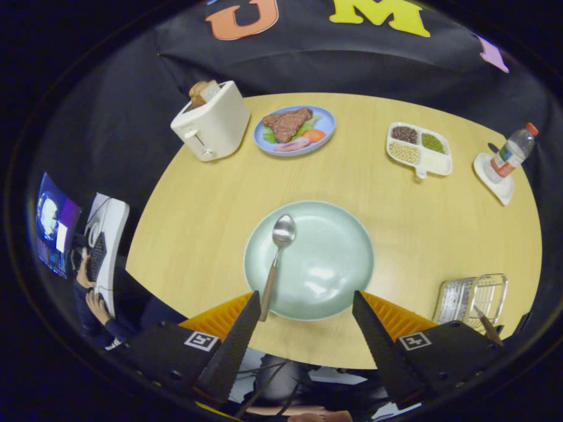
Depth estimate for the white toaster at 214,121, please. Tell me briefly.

346mm from the camera.

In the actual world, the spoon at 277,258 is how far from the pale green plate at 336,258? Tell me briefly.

It's about 93mm.

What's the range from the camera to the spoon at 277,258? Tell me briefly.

It's roughly 287mm from the lens.

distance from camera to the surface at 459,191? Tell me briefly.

The camera is 261mm from the surface at 459,191.

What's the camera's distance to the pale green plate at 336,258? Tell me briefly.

Approximately 277mm.

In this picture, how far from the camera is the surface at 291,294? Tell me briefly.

Looks like 267mm.

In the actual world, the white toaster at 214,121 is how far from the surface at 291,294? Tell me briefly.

It's about 411mm.

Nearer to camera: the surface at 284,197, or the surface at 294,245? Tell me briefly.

The surface at 294,245.

